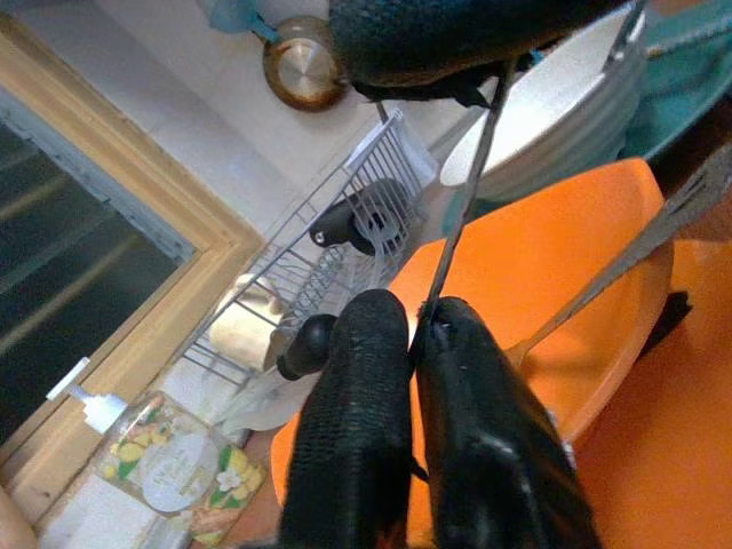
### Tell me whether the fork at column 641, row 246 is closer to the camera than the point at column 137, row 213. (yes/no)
Yes.

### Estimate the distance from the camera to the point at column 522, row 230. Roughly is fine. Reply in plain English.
The point at column 522, row 230 has a depth from the camera of 10 inches.

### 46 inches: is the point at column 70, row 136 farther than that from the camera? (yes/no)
No.

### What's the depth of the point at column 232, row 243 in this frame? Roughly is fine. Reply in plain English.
Along the camera's viewing axis, the point at column 232, row 243 is 29 inches out.

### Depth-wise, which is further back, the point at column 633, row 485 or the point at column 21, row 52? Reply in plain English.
From the camera's viewpoint, the farther of the point at column 633, row 485 and the point at column 21, row 52 is the point at column 21, row 52.

